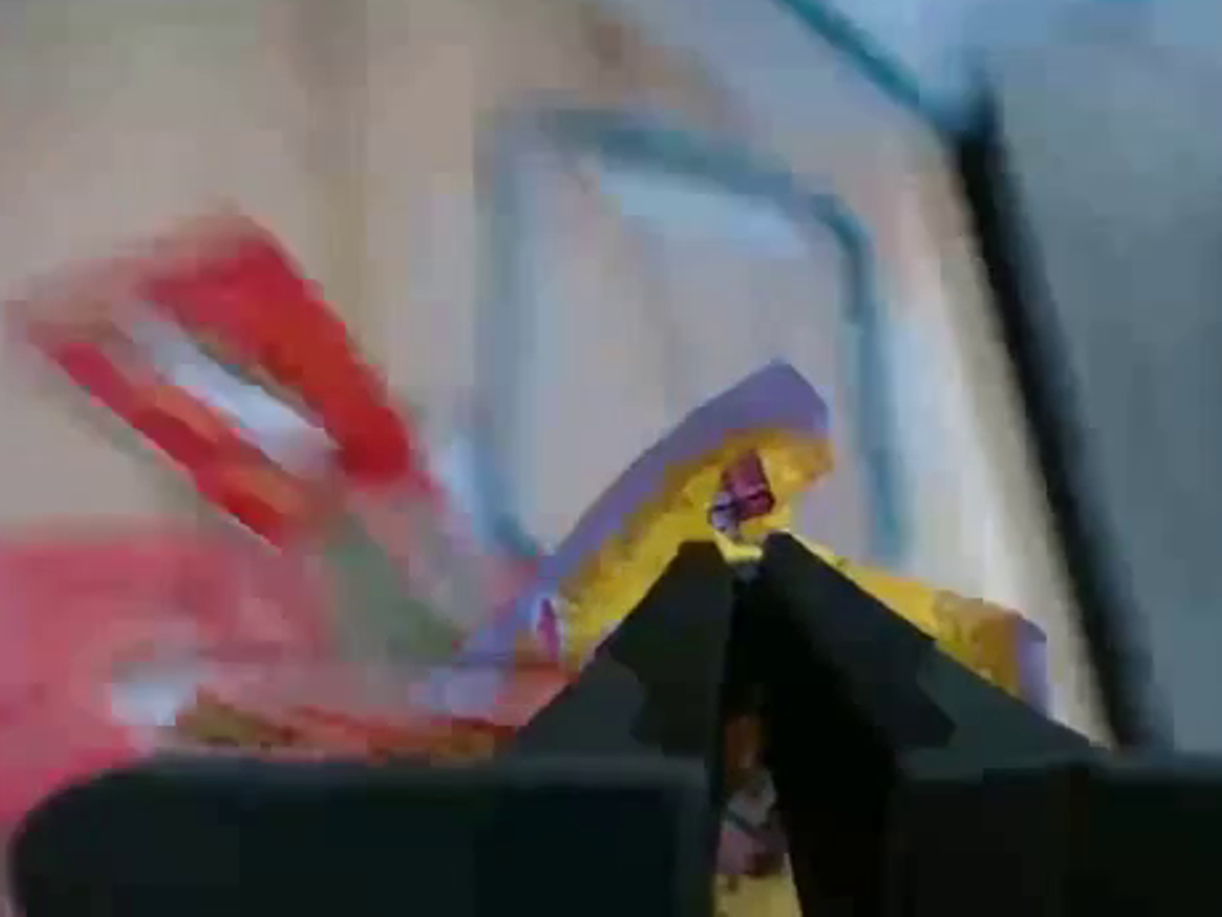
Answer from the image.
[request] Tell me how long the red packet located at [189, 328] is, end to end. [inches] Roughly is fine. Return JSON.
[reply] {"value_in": 3}
